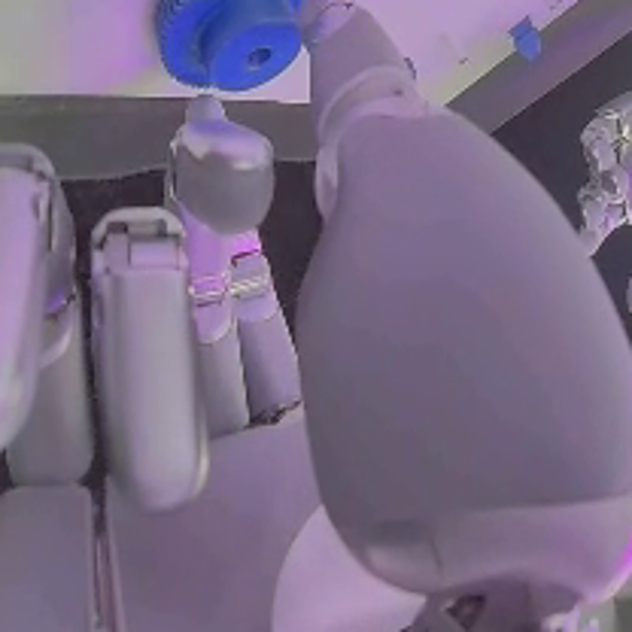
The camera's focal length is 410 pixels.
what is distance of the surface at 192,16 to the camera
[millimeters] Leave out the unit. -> 102
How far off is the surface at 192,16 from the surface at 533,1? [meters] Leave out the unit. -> 0.253
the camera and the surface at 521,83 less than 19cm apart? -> No.
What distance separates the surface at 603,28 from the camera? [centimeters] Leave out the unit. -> 38.8
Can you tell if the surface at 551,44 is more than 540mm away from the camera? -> No.
